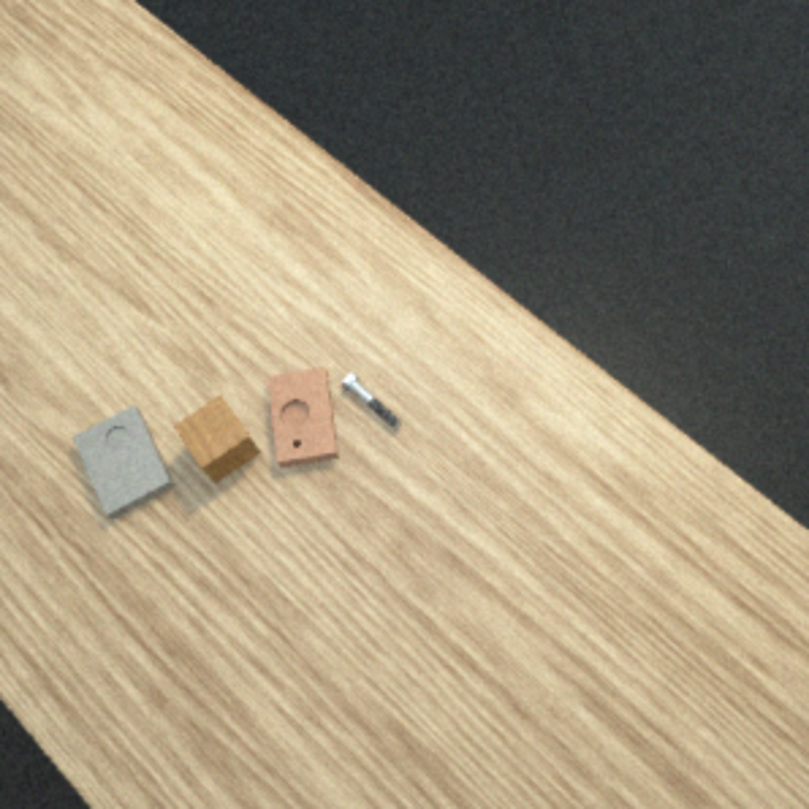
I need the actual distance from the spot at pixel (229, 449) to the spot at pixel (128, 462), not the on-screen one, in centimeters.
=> around 9.7 cm
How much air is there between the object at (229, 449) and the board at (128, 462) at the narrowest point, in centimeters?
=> around 2.5 cm
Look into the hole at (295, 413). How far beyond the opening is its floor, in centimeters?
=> around 0.8 cm
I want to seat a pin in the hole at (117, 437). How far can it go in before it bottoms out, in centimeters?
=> around 0.4 cm
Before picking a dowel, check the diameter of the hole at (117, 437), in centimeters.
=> around 2.1 cm
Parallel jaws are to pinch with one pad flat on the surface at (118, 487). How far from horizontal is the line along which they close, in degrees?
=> around 89°
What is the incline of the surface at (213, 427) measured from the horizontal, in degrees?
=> around 0°
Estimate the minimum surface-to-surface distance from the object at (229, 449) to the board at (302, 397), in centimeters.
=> around 1.5 cm
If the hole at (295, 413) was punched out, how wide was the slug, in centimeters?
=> around 2.5 cm
